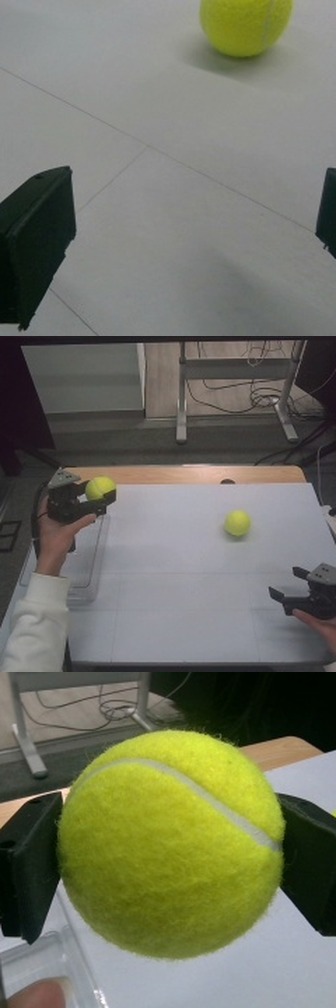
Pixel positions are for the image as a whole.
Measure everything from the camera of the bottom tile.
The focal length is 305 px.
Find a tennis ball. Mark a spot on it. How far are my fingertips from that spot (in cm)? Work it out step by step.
Where the fingertips would meet: pixel (159, 826), depth ≈ 10.8 cm
Tennis ball: pixel (171, 843), depth ≈ 7.8 cm
Forward = object depth - fingertip depth = 7.8 - 10.8 = -3.0 cm
Right of the fingertips ≈ 0.2 cm
Down from the fingertips ≈ 0.6 cm
Distance = √(forward² + right² + down²) = √((-3.0)² + 0.2² + 0.6²) = 3.1 cm
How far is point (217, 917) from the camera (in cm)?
8.3
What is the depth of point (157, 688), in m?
2.031
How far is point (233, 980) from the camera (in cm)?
25.9
